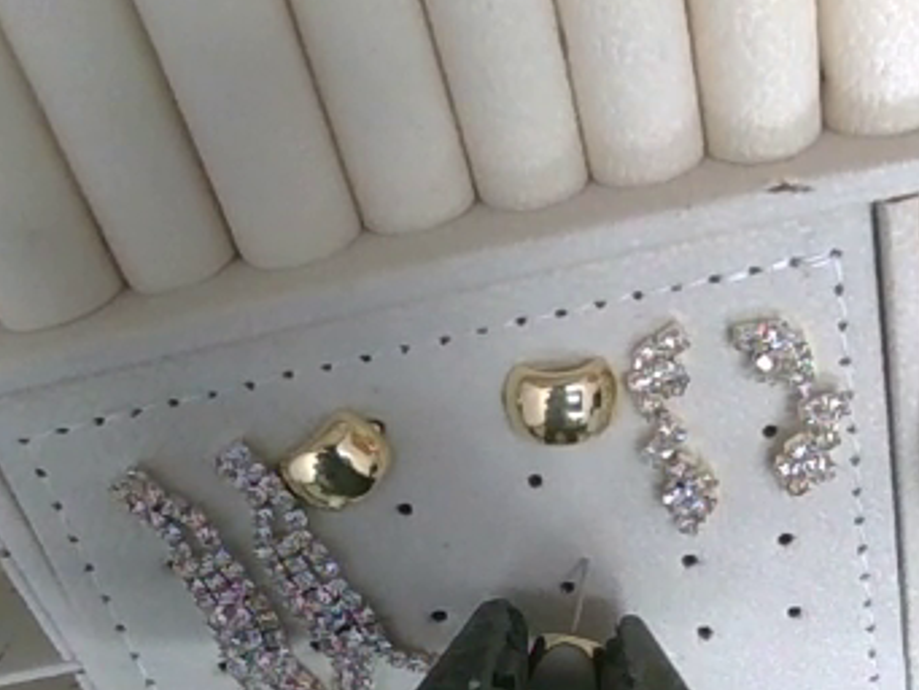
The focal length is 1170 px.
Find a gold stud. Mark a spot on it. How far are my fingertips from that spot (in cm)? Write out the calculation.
Where the fingertips would meet: pixel (561, 619), depth ~ 14.9 cm
Gold stud: pixel (343, 456), depth ~ 13.3 cm
Forward = object depth - fingertip depth = 13.3 - 14.9 = -1.6 cm
Right of the fingertips ~ -2.5 cm
Down from the fingertips ~ -2.0 cm
Total distance = sqrt(forward**2 + right**2 + down**2) = sqrt((-1.6)**2 + (-2.5)**2 + (-2.0)**2) = 3.6 cm
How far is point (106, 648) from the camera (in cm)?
14.5
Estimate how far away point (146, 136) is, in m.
0.12
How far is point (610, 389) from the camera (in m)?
0.13
